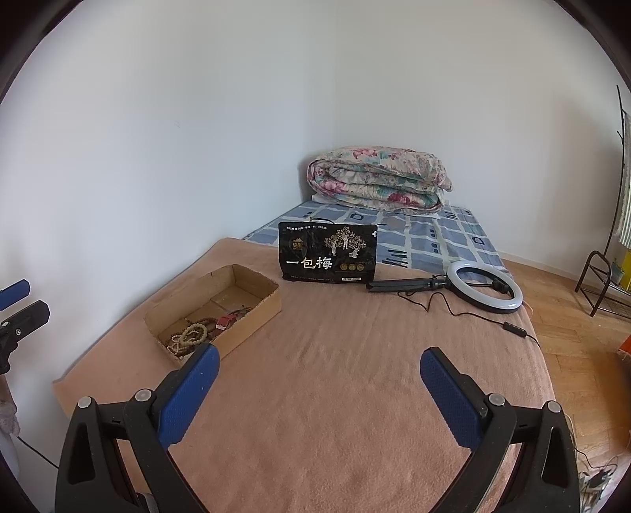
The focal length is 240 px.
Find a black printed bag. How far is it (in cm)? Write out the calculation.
Position in the image: (327, 253)
Edges: (278, 249), (375, 256)
Apparent size = sqrt((375 - 278)**2 + (256 - 249)**2) = 97 px
Actual size ~ 23.6 cm
Depth = focal length * actual size / apparent size = 240 * 23.6 / 97 = 58.4 cm
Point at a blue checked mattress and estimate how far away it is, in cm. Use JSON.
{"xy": [434, 237], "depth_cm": 92.2}
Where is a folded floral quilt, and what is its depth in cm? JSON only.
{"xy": [379, 178], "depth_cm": 112.2}
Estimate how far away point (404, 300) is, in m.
0.545
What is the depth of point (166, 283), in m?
0.607
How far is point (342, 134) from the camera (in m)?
1.469
